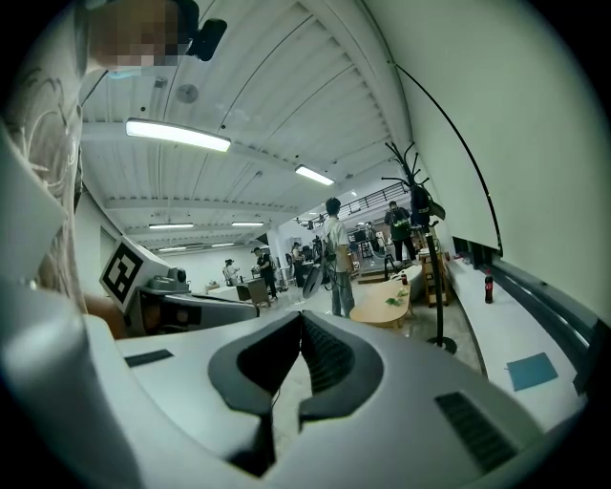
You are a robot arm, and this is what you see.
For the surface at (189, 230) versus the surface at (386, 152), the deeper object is the surface at (189, 230).
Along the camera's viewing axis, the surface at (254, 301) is 10.7ft out.
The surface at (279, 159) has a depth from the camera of 7.9ft.
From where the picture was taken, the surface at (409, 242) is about 9.7ft away.
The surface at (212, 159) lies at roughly 6.4ft from the camera.
